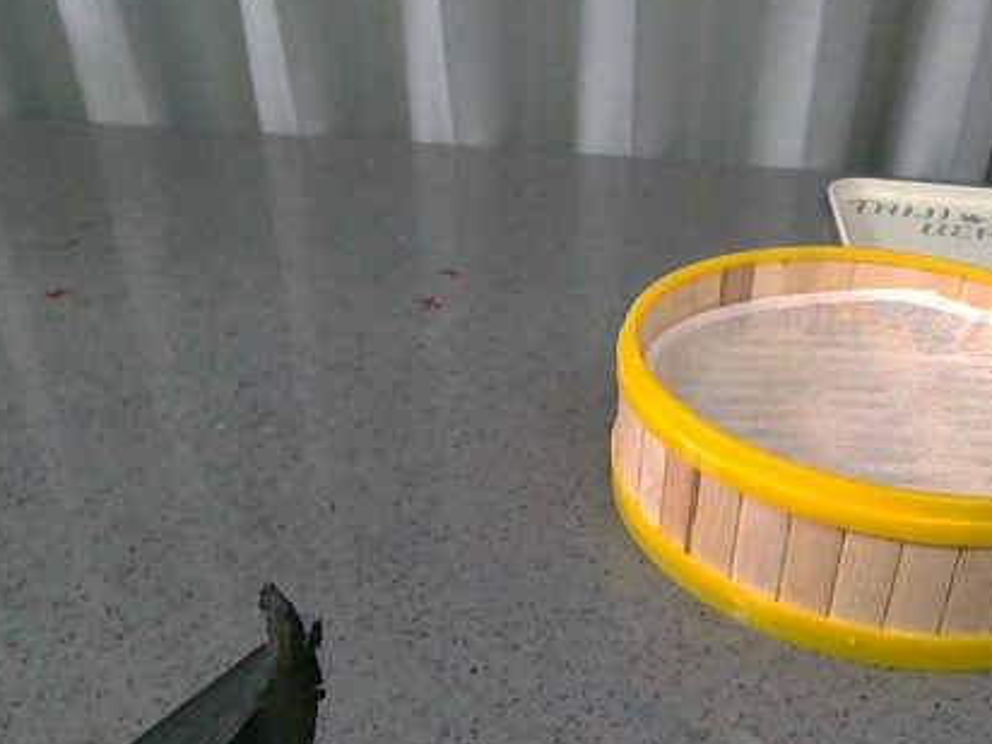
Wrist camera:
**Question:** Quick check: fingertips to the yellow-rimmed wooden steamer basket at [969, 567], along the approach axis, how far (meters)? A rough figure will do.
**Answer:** 0.16 meters

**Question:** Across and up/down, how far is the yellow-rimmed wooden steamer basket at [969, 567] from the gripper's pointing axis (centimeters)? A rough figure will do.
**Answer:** right 10 centimeters; down 11 centimeters

